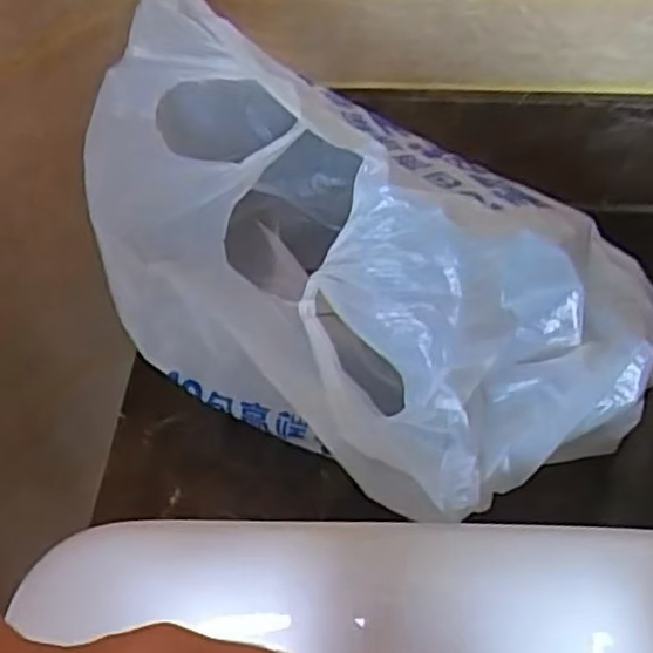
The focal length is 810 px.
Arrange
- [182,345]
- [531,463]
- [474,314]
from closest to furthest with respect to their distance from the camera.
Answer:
[474,314] → [531,463] → [182,345]

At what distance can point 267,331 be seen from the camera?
1.637 ft

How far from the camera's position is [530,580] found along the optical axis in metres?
0.39

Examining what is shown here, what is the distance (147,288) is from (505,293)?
0.758ft

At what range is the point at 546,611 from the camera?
0.39 meters

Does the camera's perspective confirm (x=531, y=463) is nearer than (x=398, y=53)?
Yes

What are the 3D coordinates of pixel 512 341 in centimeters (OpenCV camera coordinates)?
(10.2, 0.9, 44.5)

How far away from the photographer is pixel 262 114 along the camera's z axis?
55.7 cm

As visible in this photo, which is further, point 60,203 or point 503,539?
point 60,203

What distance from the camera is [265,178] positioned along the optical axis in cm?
61.7

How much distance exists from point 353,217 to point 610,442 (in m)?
0.24

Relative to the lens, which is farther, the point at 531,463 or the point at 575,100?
the point at 575,100

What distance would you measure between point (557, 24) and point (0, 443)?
0.56 m

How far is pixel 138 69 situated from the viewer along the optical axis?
19.75 inches

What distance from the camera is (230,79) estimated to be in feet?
1.73

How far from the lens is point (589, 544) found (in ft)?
1.28

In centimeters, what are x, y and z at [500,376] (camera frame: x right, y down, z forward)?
(9.4, 2.8, 44.3)

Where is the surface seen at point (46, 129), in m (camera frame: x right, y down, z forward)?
(-0.215, -0.151, 0.622)

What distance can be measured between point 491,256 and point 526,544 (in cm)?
14.3

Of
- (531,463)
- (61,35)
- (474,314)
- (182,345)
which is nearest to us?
(474,314)

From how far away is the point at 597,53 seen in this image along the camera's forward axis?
24.85 inches

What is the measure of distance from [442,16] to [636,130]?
0.586ft

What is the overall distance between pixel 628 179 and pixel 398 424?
375mm
